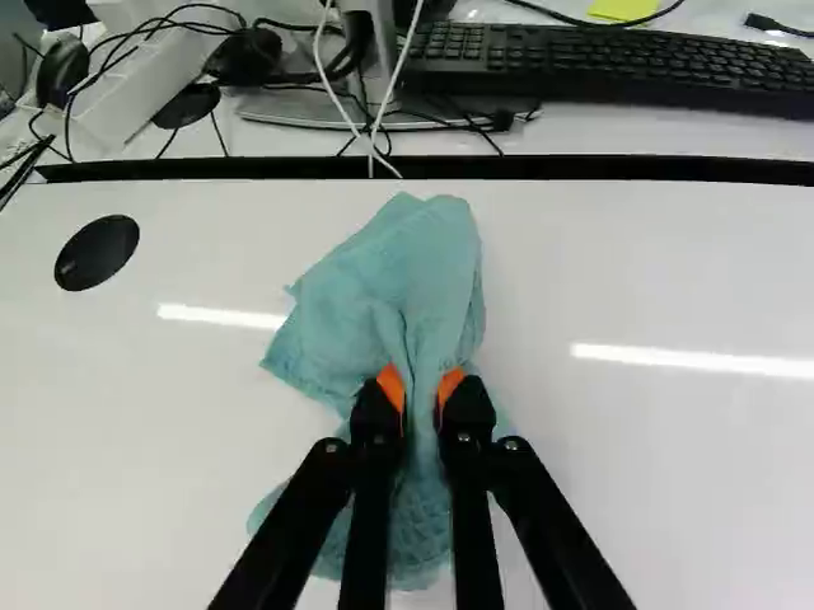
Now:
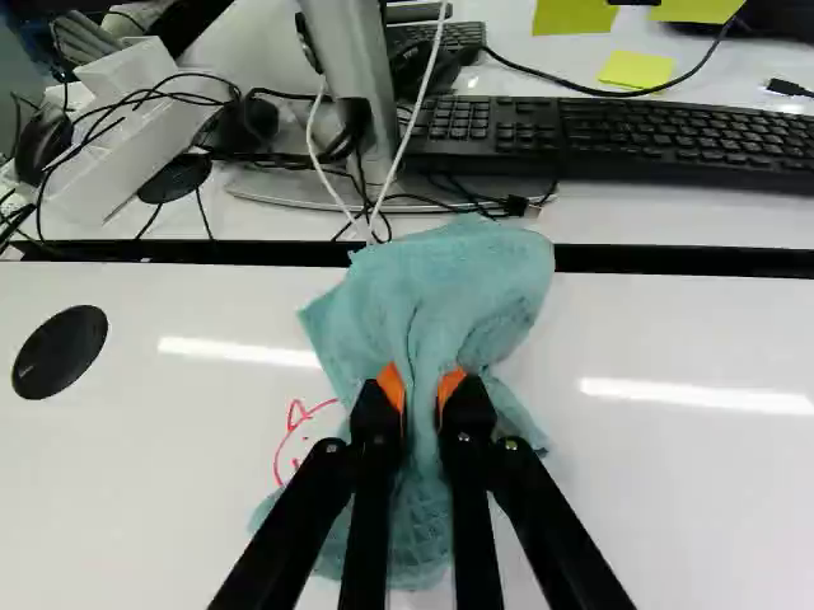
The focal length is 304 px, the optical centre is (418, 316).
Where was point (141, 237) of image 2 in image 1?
[161, 156]
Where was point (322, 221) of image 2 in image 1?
[327, 138]
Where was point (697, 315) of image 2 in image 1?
[655, 209]
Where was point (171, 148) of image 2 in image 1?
[183, 75]
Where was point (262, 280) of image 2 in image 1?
[276, 189]
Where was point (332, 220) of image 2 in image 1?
[336, 137]
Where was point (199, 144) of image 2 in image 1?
[209, 70]
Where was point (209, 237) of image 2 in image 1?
[224, 154]
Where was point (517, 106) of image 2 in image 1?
[508, 31]
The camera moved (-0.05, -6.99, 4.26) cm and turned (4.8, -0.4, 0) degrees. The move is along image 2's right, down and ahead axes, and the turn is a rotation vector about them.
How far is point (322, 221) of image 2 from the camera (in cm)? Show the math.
Same point in image 1: (327, 138)
Lens distortion: small
Without the rotation = (327, 138) rotated by (-4.8, 0.4, 0) degrees = (333, 171)
Shift in y = 171 - 221 = -50 px
Pixels from centre = 171 - 316 = -145 px
Depth = (focal length * move down - pixels from centre * move ahead) / shift = (304 * (-6.99) - (-145) * 4.26) / (-50) = (-2124.96 - (-617.7)) / (-50) = -1507.26 / (-50) = 30.1 cm
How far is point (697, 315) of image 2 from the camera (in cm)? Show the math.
Same point in image 1: (655, 209)
Lens distortion: small
Without the rotation = (655, 209) rotated by (-4.8, 0.4, 0) degrees = (652, 236)
Shift in y = 236 - 315 = -79 px
Pixels from centre = 236 - 316 = -80 px
Depth = (focal length * move down - pixels from centre * move ahead) / shift = (304 * (-6.99) - (-80) * 4.26) / (-79) = (-2124.96 - (-340.8)) / (-79) = -1784.16 / (-79) = 22.6 cm
